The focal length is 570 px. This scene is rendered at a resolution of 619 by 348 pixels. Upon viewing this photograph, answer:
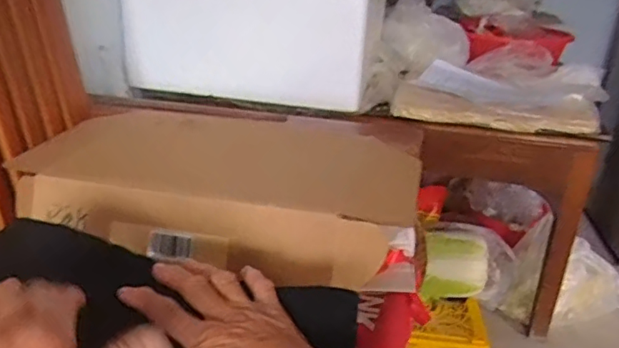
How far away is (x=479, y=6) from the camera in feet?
5.958

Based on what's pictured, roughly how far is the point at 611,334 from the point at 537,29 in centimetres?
76.5

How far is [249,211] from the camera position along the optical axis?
59.4 centimetres

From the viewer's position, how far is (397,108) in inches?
44.18

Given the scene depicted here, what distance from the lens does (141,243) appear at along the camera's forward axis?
625mm

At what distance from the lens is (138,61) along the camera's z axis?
47.22 inches

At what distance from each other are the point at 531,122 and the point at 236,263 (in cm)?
70.3

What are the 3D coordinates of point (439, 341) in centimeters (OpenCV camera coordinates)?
(25.6, 32.9, 110.9)

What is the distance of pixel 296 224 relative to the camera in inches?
23.08

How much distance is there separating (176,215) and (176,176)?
0.247 metres

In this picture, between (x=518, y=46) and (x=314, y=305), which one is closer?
(x=314, y=305)

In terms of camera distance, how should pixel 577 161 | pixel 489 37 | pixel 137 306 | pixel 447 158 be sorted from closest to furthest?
1. pixel 137 306
2. pixel 577 161
3. pixel 447 158
4. pixel 489 37

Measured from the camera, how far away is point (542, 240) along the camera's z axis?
1258mm

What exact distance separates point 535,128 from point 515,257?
1.275ft

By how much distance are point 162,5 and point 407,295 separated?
75.5 centimetres

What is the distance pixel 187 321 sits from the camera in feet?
1.359

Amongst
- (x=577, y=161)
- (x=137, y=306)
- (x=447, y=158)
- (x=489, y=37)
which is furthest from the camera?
(x=489, y=37)

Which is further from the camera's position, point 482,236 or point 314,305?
point 482,236

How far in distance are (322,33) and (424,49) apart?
0.283m

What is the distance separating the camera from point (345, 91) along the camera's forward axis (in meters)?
1.190

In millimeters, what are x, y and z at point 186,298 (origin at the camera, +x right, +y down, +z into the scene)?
(-95, 96, 436)

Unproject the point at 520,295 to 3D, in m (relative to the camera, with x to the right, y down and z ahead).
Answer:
(0.476, 0.275, 1.279)

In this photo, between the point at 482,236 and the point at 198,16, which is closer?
the point at 198,16
